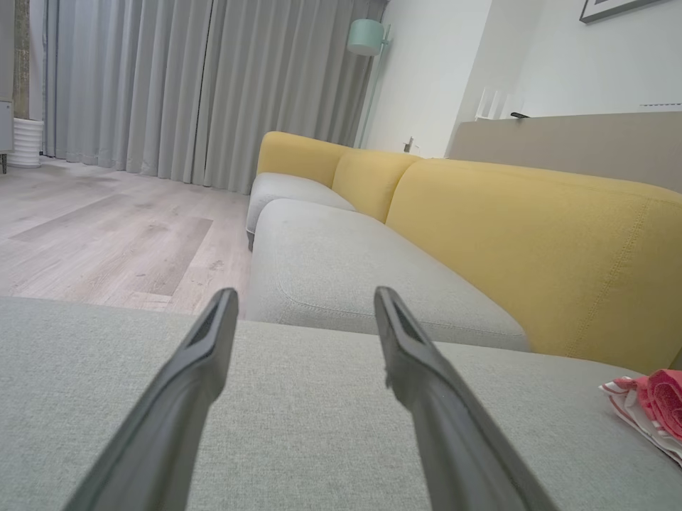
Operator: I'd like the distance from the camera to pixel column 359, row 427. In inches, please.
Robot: 11.0 in
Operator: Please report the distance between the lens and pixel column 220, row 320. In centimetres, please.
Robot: 8.5 cm
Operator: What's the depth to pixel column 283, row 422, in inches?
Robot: 10.4 in
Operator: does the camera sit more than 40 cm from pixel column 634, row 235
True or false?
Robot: True
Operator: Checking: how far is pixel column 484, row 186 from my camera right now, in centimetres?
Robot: 110.5 cm
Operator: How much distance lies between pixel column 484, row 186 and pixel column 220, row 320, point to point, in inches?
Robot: 44.9 in
